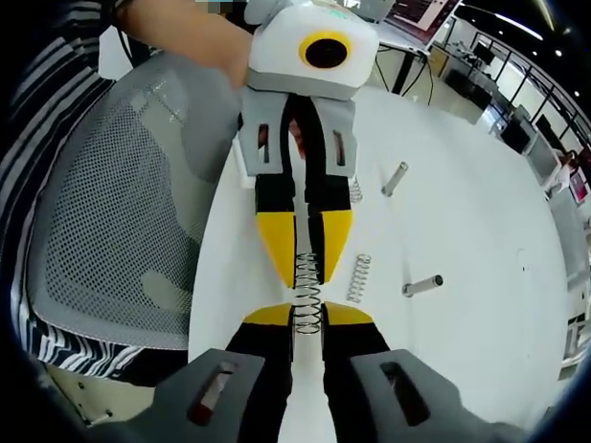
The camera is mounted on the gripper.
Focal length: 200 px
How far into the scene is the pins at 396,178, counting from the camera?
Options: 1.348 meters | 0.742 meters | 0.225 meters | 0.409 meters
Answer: 0.225 meters
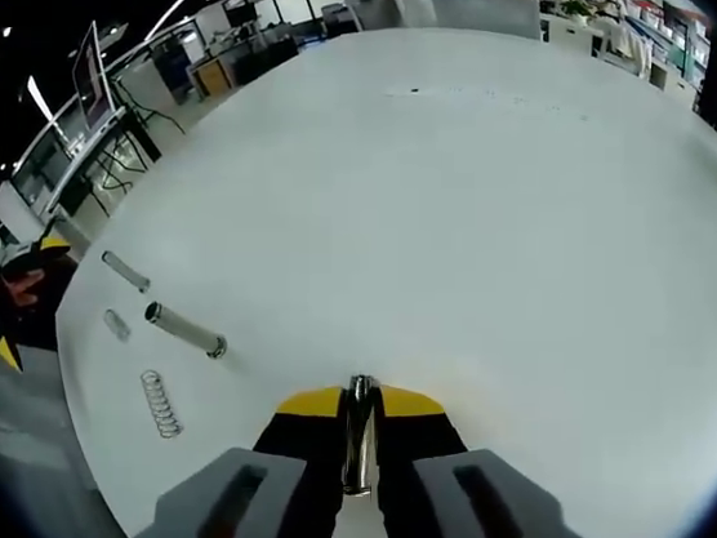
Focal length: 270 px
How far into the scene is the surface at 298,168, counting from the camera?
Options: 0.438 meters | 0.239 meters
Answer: 0.239 meters
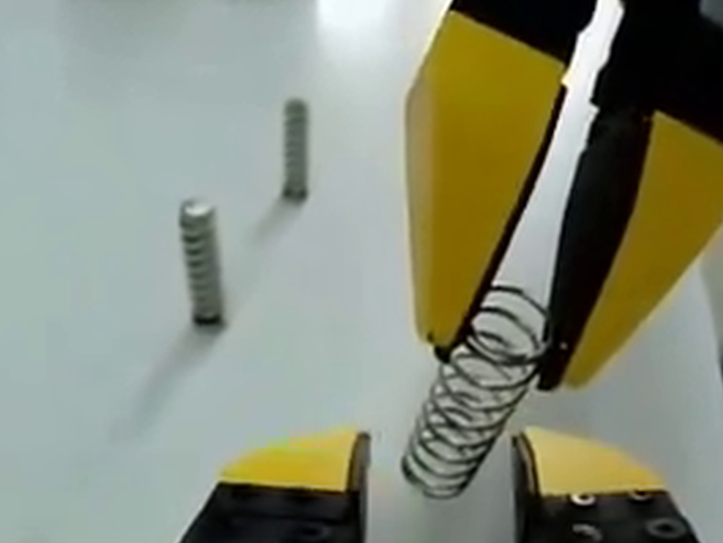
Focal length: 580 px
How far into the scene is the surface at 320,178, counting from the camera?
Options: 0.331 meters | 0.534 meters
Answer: 0.331 meters
